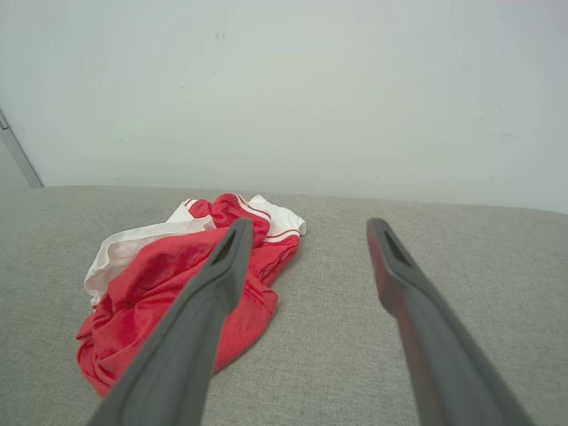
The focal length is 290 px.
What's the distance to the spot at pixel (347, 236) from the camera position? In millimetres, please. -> about 374 millimetres
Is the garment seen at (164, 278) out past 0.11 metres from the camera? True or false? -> true
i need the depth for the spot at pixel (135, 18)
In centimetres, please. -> about 56.7 centimetres
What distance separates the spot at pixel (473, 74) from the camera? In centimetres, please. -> about 47.3 centimetres
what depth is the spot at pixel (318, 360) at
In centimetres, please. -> about 23.9 centimetres
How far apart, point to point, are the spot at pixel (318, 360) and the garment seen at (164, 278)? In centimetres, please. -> about 15.0 centimetres
